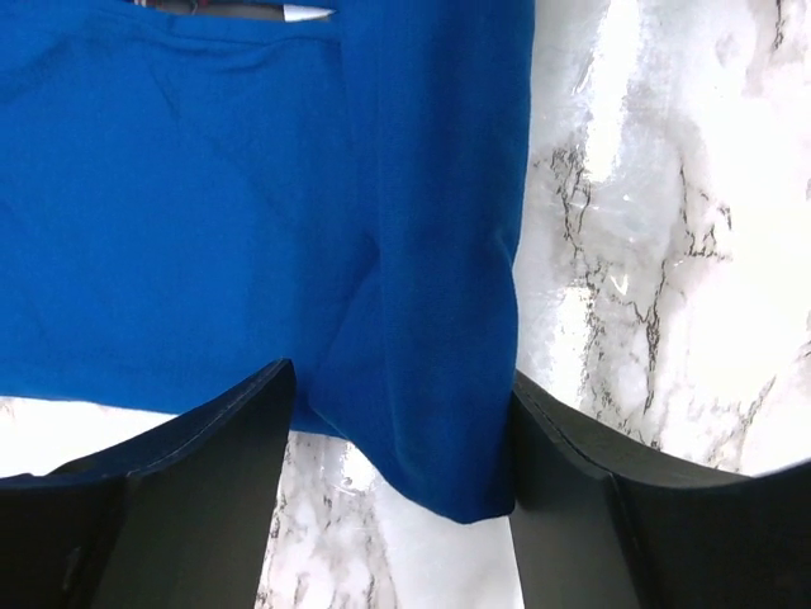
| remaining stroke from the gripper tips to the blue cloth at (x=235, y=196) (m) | 0.046 |
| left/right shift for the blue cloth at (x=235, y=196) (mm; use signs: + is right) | -48 |
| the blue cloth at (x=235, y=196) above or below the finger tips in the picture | above |
